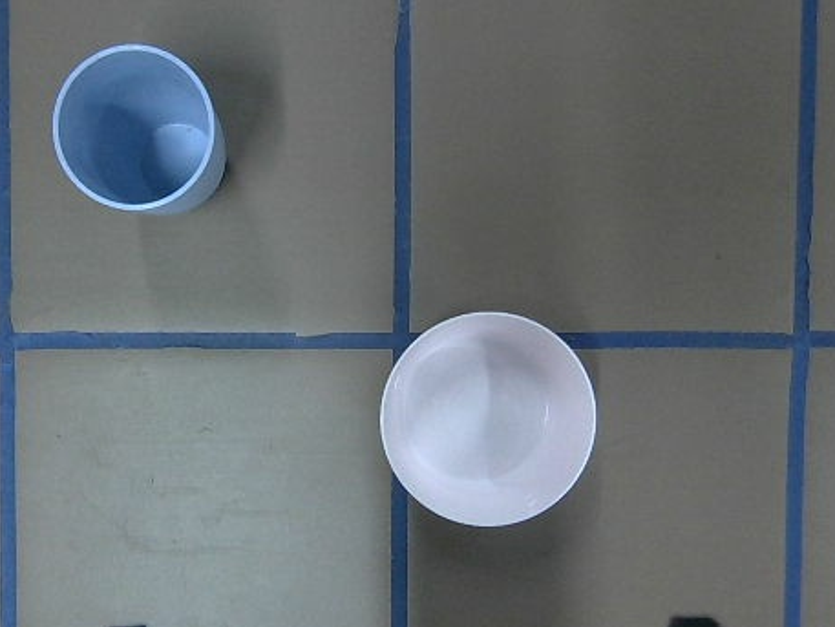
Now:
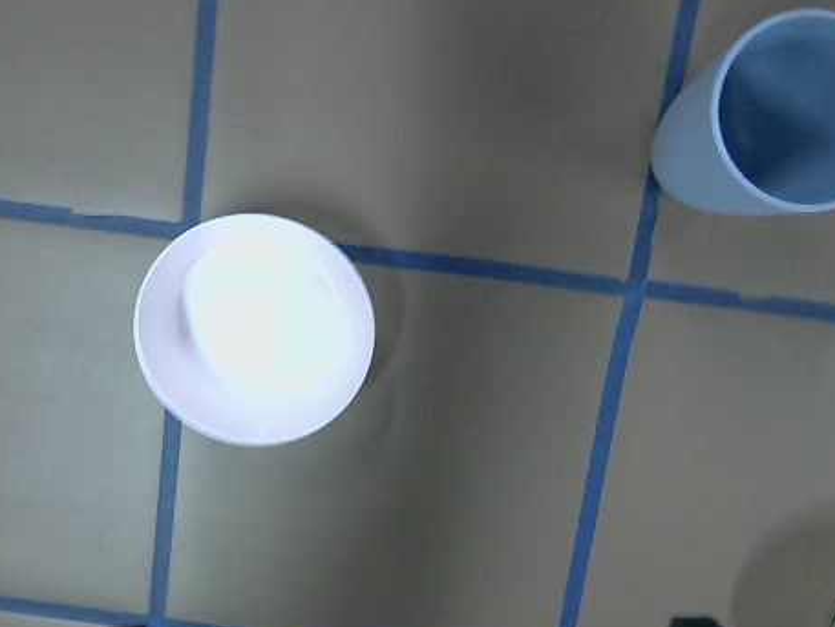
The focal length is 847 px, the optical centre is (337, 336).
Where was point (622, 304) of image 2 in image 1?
[792, 356]
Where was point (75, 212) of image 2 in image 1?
[299, 335]
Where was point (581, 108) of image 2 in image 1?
[729, 195]
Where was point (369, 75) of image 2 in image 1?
[545, 189]
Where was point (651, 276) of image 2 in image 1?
[813, 328]
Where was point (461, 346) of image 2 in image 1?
[656, 413]
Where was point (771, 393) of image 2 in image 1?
out of view
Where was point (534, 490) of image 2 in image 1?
[743, 540]
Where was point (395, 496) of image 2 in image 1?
[616, 563]
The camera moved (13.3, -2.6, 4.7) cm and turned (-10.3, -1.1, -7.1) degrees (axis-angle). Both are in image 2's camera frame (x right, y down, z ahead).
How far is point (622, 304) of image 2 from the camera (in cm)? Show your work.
Same point in image 1: (792, 356)
Lens distortion: small
With the camera's turn undone = (792, 356) rotated by (10.3, 1.1, 7.1) degrees = (819, 261)
Disparity in x = 819 − 622 = 197 px
Pixels from centre = 819 − 337 = 482 px
Depth = (focal length × move right − pixels from centre × move ahead) / disparity = (847 × 13.3 − 482 × 4.7) / 197 = (11265.1 − 2265.4) / 197 = 8999.7 / 197 = 45.7 cm
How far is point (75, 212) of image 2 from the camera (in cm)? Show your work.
Same point in image 1: (299, 335)
Lens distortion: small
With the camera's turn undone = (299, 335) rotated by (10.3, 1.1, 7.1) degrees = (325, 178)
Disparity in x = 325 − 75 = 250 px
Pixels from centre = 325 − 337 = -12 px
Depth = (focal length × move right − pixels from centre × move ahead) / disparity = (847 × 13.3 − (-12) × 4.7) / 250 = (11265.1 − (-56.4)) / 250 = 11321.5 / 250 = 45.3 cm
